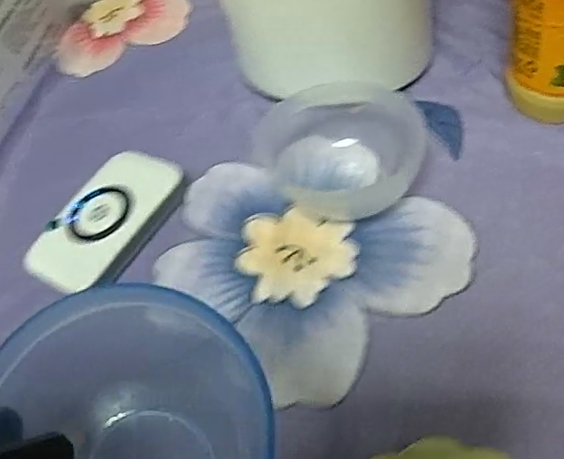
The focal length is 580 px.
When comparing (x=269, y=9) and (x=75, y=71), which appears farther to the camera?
(x=75, y=71)

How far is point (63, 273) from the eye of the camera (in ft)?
1.033

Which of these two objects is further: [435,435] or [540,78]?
[540,78]

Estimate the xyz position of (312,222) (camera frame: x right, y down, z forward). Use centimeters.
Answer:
(1.7, -0.4, 32.2)

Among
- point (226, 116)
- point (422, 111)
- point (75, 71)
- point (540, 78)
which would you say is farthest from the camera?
point (75, 71)

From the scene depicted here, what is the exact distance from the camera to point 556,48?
11.86 inches

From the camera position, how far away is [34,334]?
6.42 inches

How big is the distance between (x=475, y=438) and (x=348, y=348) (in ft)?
0.242

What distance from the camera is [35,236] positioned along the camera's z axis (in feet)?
1.162

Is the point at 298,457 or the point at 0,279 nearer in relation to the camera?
the point at 298,457

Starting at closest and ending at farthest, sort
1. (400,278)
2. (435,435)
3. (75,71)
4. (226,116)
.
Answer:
(435,435)
(400,278)
(226,116)
(75,71)

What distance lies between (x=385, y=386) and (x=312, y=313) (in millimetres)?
53

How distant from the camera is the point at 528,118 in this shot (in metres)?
0.348

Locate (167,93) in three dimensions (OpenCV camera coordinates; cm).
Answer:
(-8.5, -10.5, 43.0)

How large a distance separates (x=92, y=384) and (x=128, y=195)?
0.186 metres

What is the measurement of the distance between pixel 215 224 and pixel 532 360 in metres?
0.187

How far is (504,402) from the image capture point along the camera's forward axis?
0.778 ft

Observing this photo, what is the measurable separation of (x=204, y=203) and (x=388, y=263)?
0.117 meters

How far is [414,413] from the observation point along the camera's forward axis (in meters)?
0.242

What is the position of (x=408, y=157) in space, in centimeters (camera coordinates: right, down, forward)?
(6.8, -4.0, 31.0)

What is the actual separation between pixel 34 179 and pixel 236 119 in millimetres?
147

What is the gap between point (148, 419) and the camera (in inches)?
6.59

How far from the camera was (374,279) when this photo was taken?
11.47 inches
